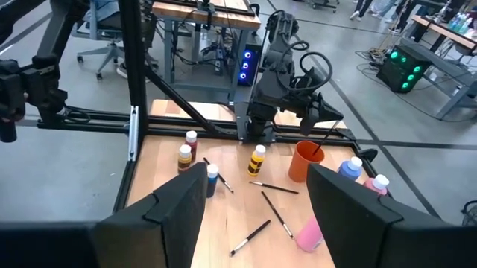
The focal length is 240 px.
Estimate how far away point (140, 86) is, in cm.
63.3
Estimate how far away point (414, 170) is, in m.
2.157
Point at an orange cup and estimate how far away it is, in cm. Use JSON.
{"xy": [303, 156], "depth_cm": 70.6}
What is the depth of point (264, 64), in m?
0.554
